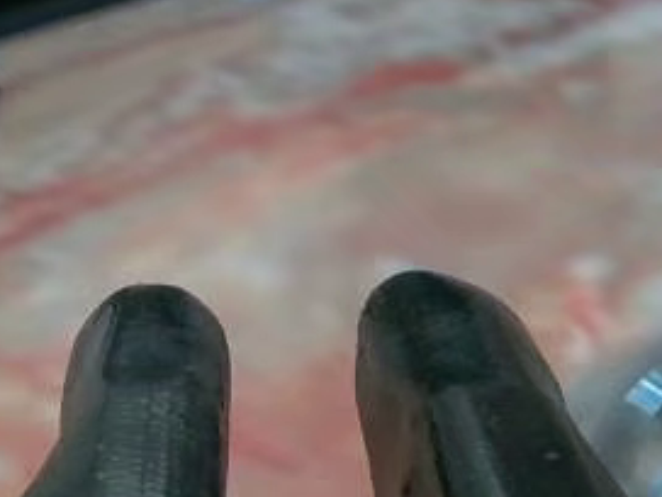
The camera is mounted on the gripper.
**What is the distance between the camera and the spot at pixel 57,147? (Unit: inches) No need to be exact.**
21 inches from the camera.

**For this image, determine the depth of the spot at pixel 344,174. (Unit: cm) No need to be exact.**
Somewhere near 41 centimetres.

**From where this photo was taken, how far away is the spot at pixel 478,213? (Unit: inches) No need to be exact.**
The depth is 14 inches.

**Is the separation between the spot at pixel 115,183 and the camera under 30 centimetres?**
No.

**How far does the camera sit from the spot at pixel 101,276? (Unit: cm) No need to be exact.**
The camera is 38 centimetres from the spot at pixel 101,276.

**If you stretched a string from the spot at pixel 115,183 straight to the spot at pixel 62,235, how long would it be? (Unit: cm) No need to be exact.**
approx 5 centimetres

